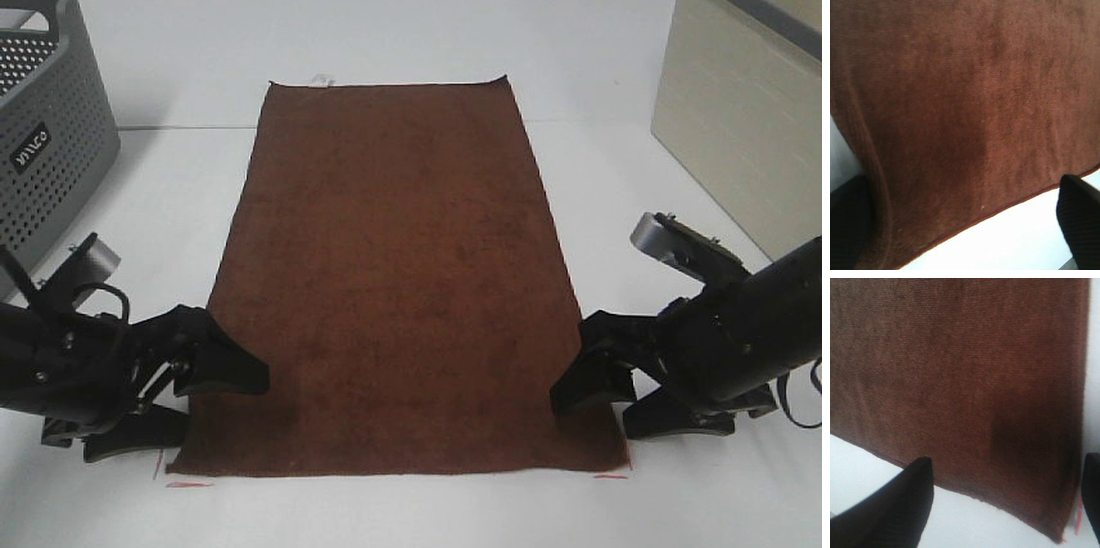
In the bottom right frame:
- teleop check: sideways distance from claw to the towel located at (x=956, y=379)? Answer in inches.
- Left 1.0 in
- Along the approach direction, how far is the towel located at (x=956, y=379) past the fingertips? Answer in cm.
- 3.5 cm
